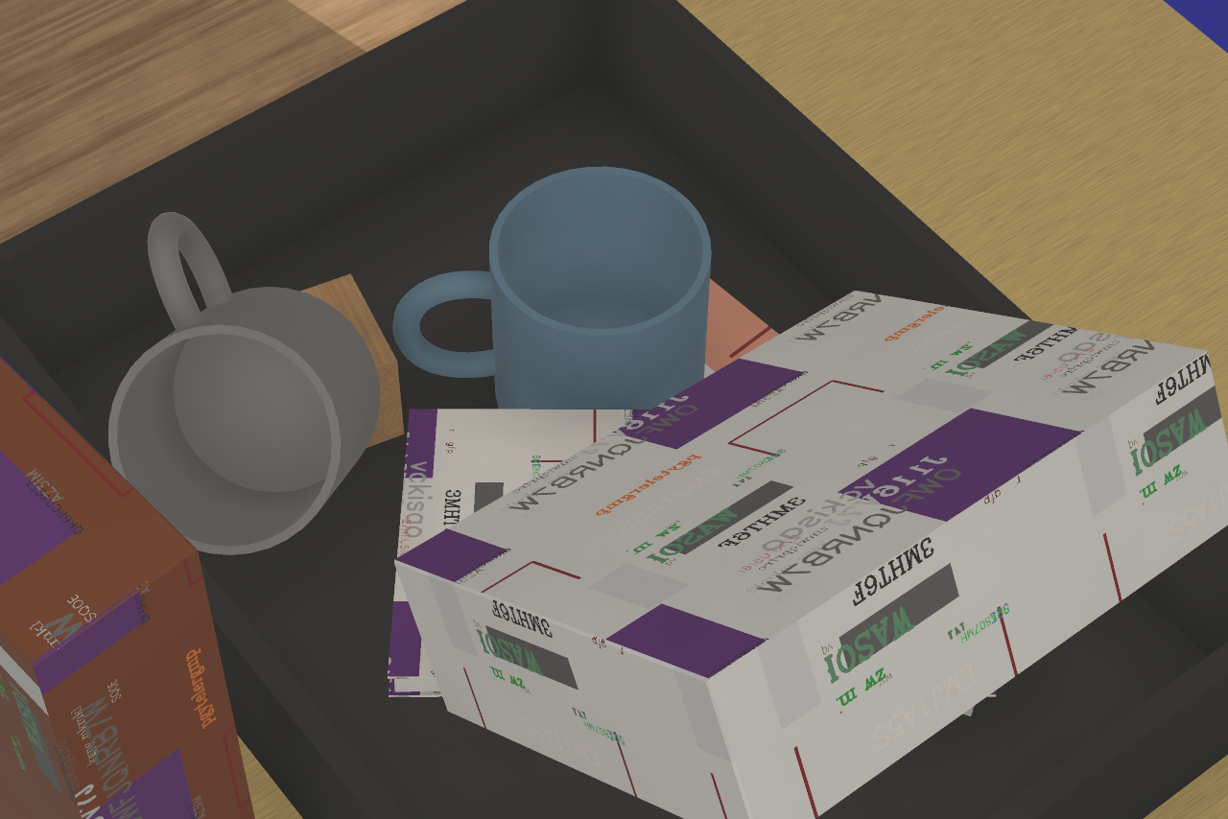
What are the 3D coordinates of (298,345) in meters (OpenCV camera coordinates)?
(-0.104, -0.021, 0.851)

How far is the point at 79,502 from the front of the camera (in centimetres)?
70.1

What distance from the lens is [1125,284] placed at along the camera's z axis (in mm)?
1031

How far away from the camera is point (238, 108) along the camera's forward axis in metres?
1.910

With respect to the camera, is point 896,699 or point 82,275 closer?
point 896,699

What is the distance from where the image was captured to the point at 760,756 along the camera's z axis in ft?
2.282

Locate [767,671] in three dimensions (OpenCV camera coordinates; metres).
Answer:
(0.041, 0.070, 0.692)

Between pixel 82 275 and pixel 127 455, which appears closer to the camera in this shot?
pixel 127 455

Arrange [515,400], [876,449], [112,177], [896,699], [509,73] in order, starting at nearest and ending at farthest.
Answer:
[896,699], [876,449], [515,400], [509,73], [112,177]

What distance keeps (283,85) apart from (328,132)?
940 mm

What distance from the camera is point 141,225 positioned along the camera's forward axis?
970mm

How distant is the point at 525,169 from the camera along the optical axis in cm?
106.2

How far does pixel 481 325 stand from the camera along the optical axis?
39.83 inches

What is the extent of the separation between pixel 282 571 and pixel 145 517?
24.5 centimetres

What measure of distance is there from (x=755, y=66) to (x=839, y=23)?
46 mm

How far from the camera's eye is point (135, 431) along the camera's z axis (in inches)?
34.49

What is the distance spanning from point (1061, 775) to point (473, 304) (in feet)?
1.065

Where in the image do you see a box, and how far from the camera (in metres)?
(821,551), 0.729 metres
